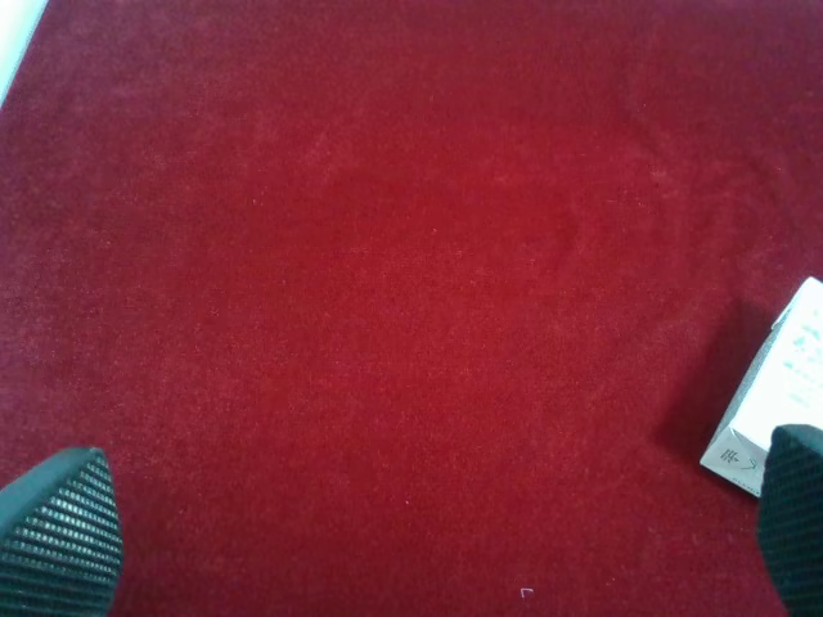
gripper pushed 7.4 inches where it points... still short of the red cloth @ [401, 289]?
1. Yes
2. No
1

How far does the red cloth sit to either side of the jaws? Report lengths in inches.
left: 0.3 inches

